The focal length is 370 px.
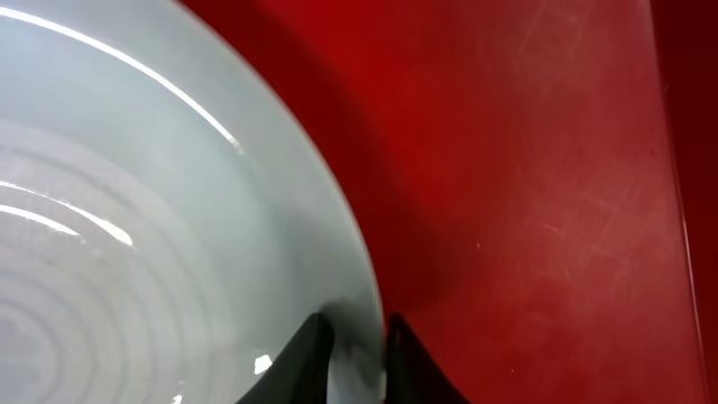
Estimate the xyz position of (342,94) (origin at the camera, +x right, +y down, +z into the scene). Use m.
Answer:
(-0.004, -0.027, 0.090)

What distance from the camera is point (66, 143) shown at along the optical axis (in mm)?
82

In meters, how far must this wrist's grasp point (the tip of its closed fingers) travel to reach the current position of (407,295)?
0.019

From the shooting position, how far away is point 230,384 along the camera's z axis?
0.331ft

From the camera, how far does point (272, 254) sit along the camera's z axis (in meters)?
0.091

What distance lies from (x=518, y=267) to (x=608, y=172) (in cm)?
3.8

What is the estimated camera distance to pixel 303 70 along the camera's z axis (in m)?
0.088

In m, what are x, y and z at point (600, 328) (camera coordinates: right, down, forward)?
(0.080, 0.041, 0.119)

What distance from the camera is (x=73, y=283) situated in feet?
0.303

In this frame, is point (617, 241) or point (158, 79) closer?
point (158, 79)

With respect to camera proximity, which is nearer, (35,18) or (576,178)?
(35,18)

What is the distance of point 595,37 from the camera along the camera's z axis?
9.7cm

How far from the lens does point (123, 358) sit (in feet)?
0.321

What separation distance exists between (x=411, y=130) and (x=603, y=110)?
5.6cm

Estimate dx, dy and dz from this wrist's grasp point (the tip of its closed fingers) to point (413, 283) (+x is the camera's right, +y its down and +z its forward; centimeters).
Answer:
(1.6, -1.1, 1.0)

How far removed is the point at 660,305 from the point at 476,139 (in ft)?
0.293

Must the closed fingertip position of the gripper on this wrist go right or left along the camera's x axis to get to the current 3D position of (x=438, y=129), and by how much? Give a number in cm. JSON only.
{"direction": "right", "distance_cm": 2.2}

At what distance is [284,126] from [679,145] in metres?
0.113

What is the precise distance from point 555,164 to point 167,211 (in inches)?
4.12

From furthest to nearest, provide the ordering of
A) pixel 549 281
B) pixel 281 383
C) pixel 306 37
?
pixel 549 281, pixel 306 37, pixel 281 383

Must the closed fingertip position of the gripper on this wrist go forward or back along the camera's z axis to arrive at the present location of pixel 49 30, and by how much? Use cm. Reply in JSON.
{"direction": "back", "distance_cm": 1.9}

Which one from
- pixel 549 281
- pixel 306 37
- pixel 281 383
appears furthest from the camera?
pixel 549 281

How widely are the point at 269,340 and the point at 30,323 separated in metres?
0.062

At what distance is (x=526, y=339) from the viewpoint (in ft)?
0.379

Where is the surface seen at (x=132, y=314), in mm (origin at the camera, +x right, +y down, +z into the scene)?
(-60, 29, 95)

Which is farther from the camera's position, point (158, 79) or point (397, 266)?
point (397, 266)

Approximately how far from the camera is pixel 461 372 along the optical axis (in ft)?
0.376
